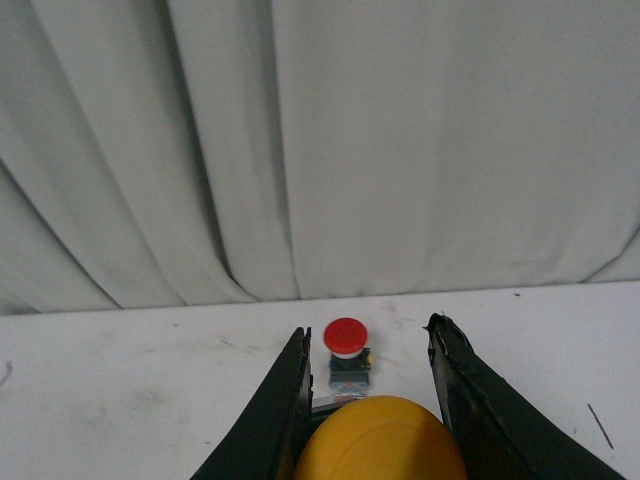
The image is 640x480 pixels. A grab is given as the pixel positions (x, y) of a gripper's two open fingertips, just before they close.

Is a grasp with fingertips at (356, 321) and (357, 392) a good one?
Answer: Yes

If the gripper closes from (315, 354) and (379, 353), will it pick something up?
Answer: Yes

